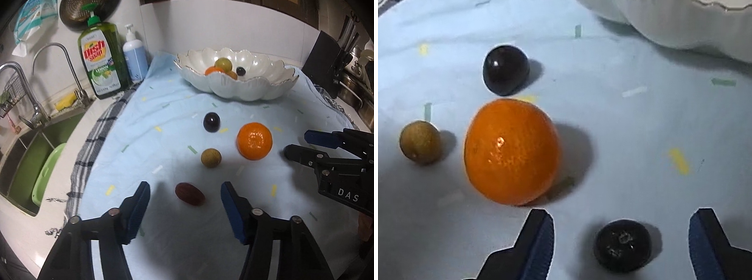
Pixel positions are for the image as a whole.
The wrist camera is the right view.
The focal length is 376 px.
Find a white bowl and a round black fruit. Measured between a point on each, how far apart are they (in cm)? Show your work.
White bowl: at (738, 39), depth ≈ 17.4 cm
Round black fruit: at (623, 246), depth ≈ 13.4 cm
Offset across the image ≈ 10.2 cm
Depth offset = 17.4 - 13.4 = 4.0 cm
Distance = √(offset across the image² + depth offset²) = √(10.2² + 4.0²) = 11.0 cm
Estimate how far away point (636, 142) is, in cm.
18.2
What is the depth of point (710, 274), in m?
0.093
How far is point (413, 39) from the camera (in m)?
0.247
